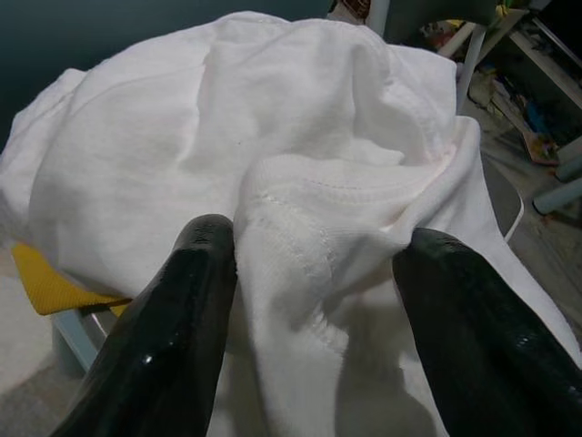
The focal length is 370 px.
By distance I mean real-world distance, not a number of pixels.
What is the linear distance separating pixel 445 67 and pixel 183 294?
0.543ft

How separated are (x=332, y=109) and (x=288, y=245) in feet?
0.21

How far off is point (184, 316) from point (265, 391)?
1.09 inches

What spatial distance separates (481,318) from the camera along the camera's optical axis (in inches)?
2.58

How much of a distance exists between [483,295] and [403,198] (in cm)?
4.4

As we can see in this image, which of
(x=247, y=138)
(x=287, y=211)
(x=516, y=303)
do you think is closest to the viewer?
(x=516, y=303)

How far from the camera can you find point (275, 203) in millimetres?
87

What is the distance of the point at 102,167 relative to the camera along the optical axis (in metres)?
0.12

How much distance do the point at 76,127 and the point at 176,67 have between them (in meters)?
0.05

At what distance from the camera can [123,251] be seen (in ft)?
0.38

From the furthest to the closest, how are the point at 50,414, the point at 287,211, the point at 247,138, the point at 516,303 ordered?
the point at 50,414, the point at 247,138, the point at 287,211, the point at 516,303

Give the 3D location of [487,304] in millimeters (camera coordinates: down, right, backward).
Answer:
(16, 37, -66)

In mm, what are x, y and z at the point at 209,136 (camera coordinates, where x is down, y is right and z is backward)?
(-28, -27, -128)

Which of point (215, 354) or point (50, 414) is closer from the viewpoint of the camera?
point (215, 354)

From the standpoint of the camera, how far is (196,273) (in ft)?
0.22

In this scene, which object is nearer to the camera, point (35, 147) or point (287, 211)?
point (287, 211)

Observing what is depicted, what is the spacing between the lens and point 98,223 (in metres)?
0.12

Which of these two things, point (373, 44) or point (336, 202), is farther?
point (373, 44)

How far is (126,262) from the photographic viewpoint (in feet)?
0.38

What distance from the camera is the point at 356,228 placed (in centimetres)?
9.0

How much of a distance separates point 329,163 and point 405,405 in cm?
7.4

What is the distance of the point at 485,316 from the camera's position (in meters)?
0.07

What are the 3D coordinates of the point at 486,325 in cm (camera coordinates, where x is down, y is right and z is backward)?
(1.9, 3.6, -6.4)
